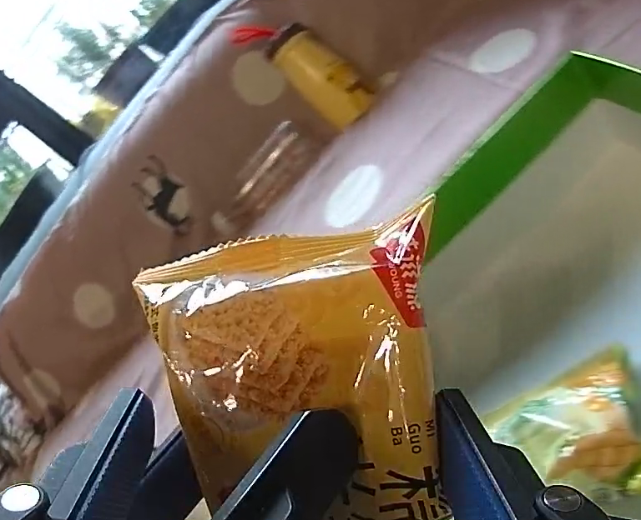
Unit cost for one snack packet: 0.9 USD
Operator: distance the orange rice-cracker snack packet at pixel (301, 352) and the green snack packet at pixel (585, 435)
(Unit: millimeters) Just the number.
Robot: 131
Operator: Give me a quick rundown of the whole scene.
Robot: A dark gripper is in front of a shiny wrapped snack, with a box next to it that has another packet inside. Behind them is a dotted pinkish cloth with a small bottle and a clear item lying on it. Bright windows or openings show greenery at the upper left.
Operator: Straight-line distance, the spot at pixel (638, 412) to the spot at pixel (435, 441)? (Unit: millimeters) Just the number.
Robot: 140
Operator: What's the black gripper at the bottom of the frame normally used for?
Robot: Grasping and holding objects
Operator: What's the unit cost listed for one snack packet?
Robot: 0.9 USD
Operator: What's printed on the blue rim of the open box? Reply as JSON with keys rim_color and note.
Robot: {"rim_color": "green", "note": "the rim is green, not blue, and no print is visible on it"}
